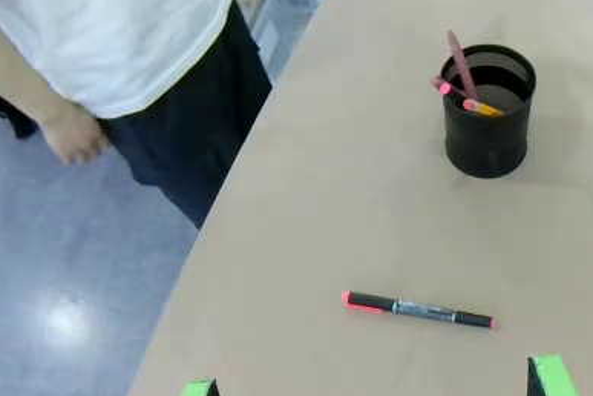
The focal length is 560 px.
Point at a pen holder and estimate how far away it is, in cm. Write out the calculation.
Pixel: (483, 146)
Edges: (477, 175), (495, 44)
Size in pixels = sqrt((495 - 477)**2 + (175 - 44)**2) = 132 px
Physical size ~ 12.4 cm
Distance from the camera = focal length * physical size / size in pixels = 560 * 12.4 / 132 = 52.6 cm
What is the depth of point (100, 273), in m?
1.70
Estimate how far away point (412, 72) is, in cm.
60.2
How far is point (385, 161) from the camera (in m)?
0.56
